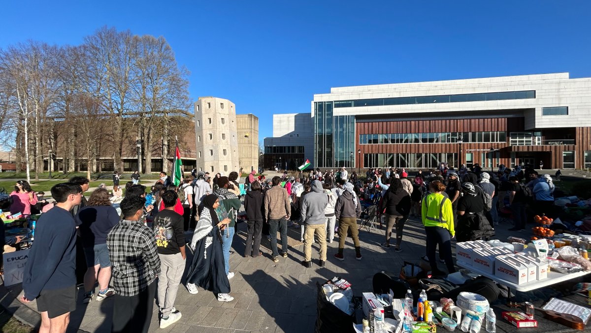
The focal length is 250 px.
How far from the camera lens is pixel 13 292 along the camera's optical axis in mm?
4582

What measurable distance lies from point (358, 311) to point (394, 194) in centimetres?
370

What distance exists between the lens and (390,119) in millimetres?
43938

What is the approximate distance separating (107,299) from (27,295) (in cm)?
197

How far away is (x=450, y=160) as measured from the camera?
4094 centimetres

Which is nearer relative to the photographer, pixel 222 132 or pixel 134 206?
pixel 134 206

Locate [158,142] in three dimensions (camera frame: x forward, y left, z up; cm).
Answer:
(3659, 1977, 348)

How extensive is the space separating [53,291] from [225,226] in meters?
2.32

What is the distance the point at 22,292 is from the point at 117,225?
12.7ft

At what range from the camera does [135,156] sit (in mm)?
41719

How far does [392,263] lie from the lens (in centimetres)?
578

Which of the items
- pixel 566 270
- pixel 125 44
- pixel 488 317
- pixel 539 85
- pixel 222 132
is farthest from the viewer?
pixel 539 85

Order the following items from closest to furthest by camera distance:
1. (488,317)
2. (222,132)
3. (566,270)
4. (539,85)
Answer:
1. (488,317)
2. (566,270)
3. (222,132)
4. (539,85)

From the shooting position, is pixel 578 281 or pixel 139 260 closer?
pixel 139 260

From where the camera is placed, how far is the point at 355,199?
6.02 metres

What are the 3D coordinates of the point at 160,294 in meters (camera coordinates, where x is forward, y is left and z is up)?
(3.64, 1.94, -1.83)

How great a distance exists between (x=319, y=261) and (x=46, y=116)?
35.3 m

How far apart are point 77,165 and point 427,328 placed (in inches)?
1726

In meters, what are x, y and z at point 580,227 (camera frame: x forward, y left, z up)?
(6.71, -7.53, -1.62)

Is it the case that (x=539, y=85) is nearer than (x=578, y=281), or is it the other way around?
(x=578, y=281)

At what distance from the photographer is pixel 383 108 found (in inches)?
1682

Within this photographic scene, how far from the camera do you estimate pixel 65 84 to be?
29.7 meters

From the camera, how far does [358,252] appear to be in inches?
235
